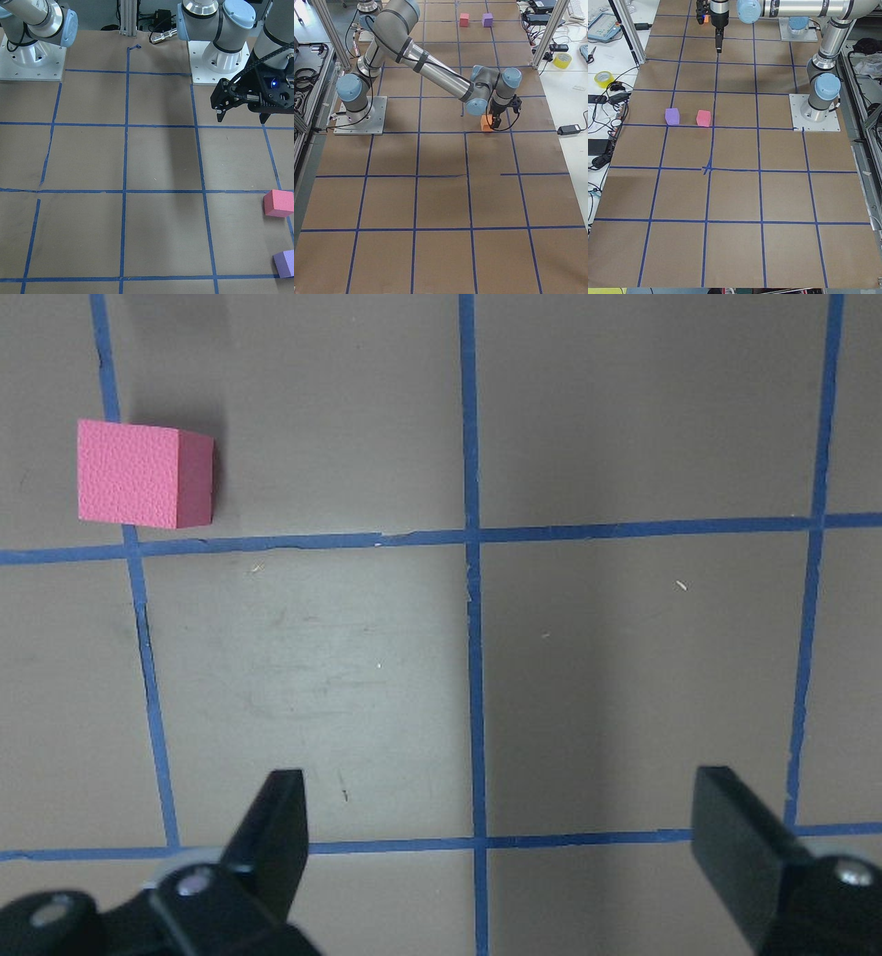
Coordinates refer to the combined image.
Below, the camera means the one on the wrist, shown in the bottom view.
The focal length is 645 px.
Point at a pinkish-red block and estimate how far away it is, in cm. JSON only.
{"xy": [144, 471], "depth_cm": 38.3}
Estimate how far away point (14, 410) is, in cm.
43.3
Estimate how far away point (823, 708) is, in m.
0.48
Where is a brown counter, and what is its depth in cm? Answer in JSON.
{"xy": [635, 694], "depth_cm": 47.7}
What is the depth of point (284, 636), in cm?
46.7
